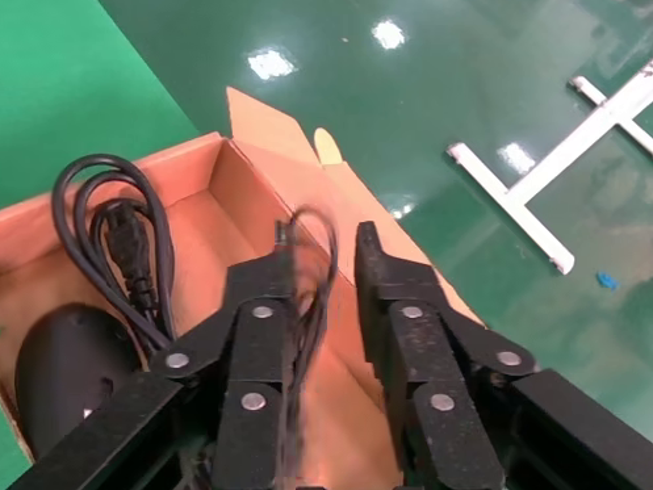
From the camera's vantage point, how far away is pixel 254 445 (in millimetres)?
79

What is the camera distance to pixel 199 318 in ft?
1.120

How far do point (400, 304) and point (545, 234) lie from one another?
178.9 cm

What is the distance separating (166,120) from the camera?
42.4 cm

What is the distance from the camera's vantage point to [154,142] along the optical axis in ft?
1.330

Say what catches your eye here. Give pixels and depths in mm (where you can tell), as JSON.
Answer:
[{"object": "mouse", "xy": [71, 371], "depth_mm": 260}, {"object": "cable", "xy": [116, 231]}]

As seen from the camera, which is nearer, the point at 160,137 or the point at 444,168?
the point at 160,137

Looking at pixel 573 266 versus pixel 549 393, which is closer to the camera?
pixel 549 393

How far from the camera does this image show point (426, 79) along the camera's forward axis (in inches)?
78.70

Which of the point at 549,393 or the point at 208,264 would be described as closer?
the point at 549,393

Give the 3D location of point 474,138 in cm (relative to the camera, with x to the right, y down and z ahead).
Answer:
(48.3, -35.0, 191.0)

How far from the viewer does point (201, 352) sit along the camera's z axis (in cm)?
10.0

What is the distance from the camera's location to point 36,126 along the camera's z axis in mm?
369

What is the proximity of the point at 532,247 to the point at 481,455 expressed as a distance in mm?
1766

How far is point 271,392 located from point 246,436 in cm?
1.0

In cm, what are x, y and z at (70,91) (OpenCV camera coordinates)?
(-18.5, -11.1, 39.9)

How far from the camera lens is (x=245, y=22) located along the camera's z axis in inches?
68.82

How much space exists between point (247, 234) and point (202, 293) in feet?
0.180
